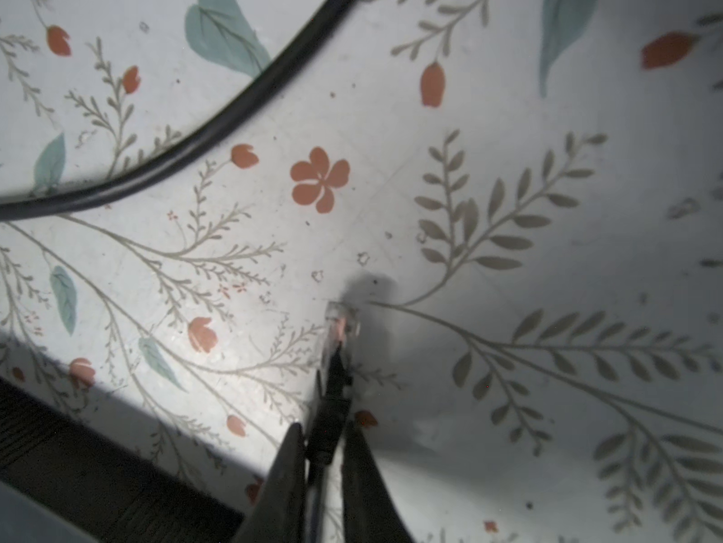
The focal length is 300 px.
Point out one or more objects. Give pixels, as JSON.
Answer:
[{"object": "clear-tipped plug", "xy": [340, 325]}]

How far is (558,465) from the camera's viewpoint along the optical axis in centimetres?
9.4

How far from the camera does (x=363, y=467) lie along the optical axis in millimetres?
76

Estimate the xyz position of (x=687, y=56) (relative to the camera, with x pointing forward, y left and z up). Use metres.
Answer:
(0.076, -0.072, 0.045)

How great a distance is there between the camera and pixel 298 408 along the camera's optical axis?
0.320 ft

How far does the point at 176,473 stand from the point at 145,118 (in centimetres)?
11.5

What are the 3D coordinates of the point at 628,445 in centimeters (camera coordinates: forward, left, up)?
(9.2, -7.1, -4.3)

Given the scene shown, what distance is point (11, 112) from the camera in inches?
3.43

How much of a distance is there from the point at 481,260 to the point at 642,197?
0.04 m

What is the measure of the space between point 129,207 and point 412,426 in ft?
0.36

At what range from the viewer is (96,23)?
0.08m

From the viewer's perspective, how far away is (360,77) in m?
0.08

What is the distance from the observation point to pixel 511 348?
0.294ft

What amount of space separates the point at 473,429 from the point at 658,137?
0.08 m

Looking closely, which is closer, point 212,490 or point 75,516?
point 75,516

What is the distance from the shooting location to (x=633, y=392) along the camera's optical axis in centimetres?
9.0

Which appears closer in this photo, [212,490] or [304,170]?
[304,170]
